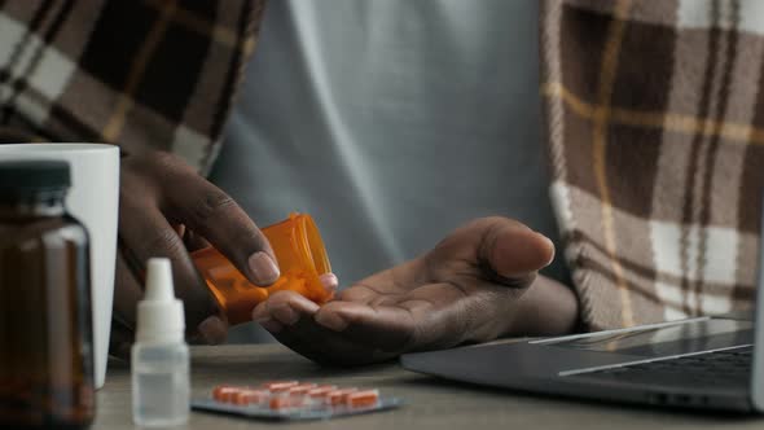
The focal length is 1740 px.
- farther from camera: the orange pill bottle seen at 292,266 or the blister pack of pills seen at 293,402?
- The orange pill bottle
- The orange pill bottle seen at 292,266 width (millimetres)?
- 31 millimeters
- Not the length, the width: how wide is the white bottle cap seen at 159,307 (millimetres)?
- 16 millimeters
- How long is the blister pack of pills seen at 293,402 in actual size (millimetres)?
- 85 millimeters
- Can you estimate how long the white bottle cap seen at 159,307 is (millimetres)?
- 32 millimeters
